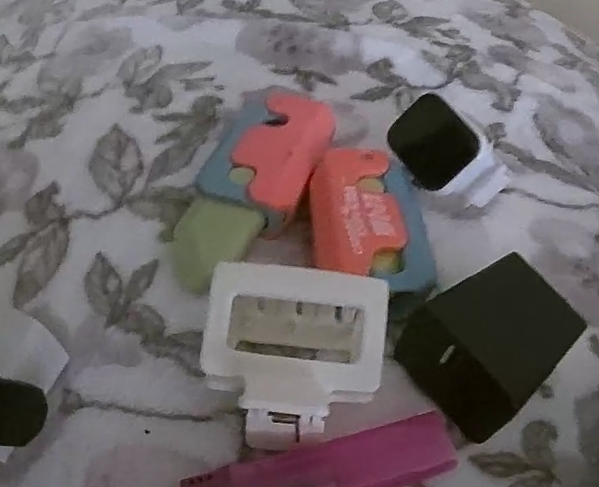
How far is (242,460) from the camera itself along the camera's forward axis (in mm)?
136

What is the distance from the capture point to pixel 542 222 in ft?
0.69

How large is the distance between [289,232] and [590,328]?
12.6cm

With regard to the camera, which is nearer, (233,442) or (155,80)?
(233,442)

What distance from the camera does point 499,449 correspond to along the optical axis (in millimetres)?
142

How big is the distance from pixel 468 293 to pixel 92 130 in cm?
19.6

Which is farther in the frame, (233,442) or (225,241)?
(225,241)

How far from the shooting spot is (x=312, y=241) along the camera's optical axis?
0.19 m

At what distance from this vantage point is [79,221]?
0.20m

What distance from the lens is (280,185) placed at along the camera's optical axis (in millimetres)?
186

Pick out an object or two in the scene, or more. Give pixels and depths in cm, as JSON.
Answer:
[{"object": "purple flat plastic stick", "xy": [317, 476], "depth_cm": 12.5}, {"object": "black screen", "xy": [444, 151], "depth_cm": 18.9}, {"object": "pale green blade", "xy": [216, 240], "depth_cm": 17.4}, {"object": "white plastic frame clip", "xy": [297, 337], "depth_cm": 13.7}, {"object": "black cube charger", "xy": [488, 346], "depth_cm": 13.4}]

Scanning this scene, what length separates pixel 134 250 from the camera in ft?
0.61

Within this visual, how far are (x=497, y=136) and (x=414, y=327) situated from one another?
0.490ft

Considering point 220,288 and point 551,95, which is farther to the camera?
point 551,95

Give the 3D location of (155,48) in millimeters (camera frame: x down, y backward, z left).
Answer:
(-130, -295, 89)

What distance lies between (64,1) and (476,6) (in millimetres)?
351

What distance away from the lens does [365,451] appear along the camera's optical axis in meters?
0.13

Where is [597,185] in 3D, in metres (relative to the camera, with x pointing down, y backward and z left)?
(-0.040, -0.229, -0.153)
